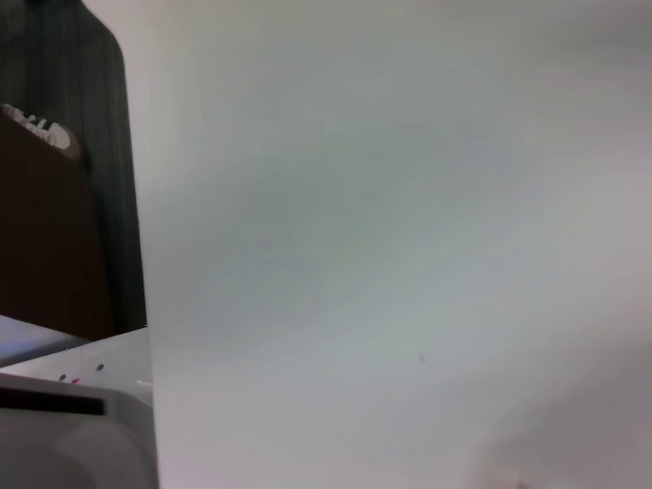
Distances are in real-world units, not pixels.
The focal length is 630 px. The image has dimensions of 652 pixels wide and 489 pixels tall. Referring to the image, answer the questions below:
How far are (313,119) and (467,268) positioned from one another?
90 mm

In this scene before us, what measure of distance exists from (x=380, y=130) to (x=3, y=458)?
0.418m

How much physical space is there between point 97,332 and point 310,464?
88.9 centimetres

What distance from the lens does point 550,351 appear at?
208mm

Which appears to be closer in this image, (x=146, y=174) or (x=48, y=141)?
(x=146, y=174)

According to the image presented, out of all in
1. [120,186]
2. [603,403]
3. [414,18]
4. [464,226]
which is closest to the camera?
[603,403]

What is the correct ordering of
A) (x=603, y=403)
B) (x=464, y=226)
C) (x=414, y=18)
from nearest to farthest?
(x=603, y=403) < (x=464, y=226) < (x=414, y=18)

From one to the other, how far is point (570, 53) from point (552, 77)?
0.011 metres

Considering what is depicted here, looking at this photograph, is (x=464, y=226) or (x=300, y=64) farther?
(x=300, y=64)

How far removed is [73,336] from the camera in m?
0.972

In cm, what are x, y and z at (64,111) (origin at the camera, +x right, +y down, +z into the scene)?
(-54.3, -27.7, 132.9)

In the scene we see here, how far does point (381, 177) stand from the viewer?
243mm

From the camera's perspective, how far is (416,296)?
226 mm

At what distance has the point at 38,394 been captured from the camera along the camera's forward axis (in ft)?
1.840

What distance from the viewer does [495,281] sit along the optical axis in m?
0.219

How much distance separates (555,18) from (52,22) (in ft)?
4.670

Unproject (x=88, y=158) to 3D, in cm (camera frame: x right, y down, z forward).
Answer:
(-47.3, -17.2, 127.0)

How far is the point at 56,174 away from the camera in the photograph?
3.674 ft

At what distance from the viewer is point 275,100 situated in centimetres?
26.8

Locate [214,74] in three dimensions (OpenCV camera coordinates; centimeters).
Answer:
(-5.0, -7.6, 28.1)

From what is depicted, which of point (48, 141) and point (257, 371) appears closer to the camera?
point (257, 371)

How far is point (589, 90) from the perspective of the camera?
0.752 feet

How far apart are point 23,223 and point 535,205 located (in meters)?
0.913
